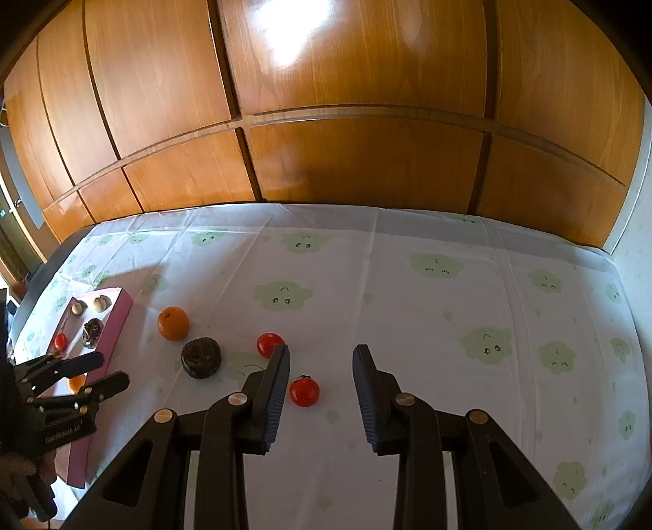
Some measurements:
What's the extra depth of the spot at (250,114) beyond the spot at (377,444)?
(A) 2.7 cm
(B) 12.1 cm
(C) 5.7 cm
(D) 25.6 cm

D

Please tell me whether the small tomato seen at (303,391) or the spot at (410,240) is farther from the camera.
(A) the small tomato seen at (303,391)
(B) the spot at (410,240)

B

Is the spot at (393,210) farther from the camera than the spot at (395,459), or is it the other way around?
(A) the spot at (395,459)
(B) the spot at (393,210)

B

